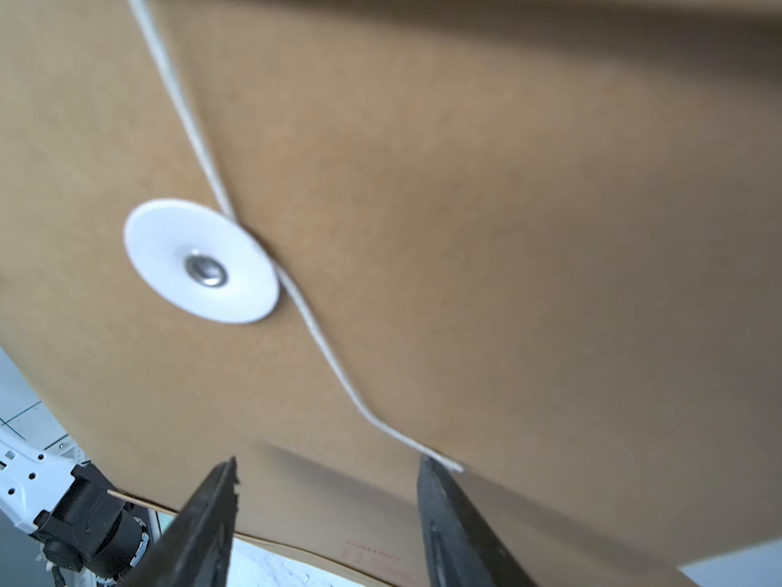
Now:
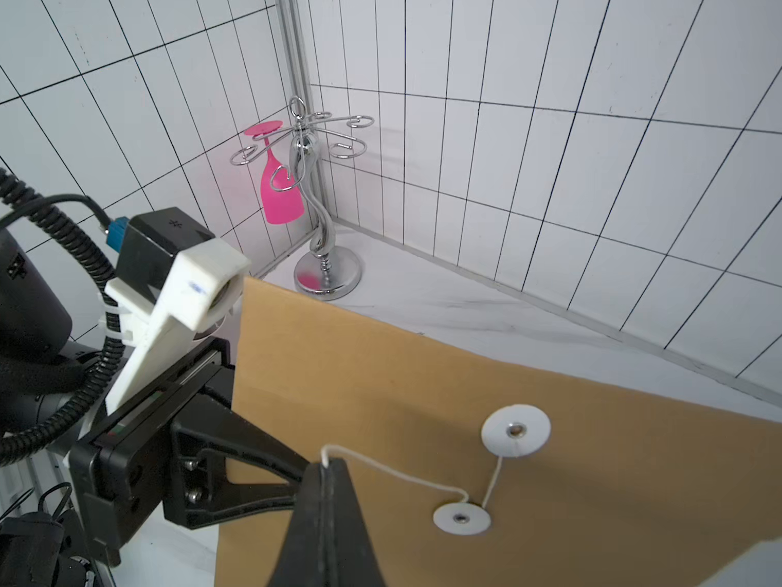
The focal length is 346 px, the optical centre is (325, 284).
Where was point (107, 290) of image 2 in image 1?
moved
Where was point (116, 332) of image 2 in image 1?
moved
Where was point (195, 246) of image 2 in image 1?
moved
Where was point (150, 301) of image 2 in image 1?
moved
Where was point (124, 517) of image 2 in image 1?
moved
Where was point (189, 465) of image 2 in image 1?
moved
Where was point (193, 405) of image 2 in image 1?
moved
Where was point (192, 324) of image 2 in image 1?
moved
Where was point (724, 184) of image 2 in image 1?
out of view
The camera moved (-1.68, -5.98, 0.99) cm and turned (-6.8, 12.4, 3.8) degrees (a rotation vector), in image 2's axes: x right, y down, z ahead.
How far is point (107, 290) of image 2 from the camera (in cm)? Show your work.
In image 1: it moved, so can't triangulate
Depth ≈ 14.8 cm
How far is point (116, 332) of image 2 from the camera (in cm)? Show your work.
In image 1: it moved, so can't triangulate
Depth ≈ 16.2 cm
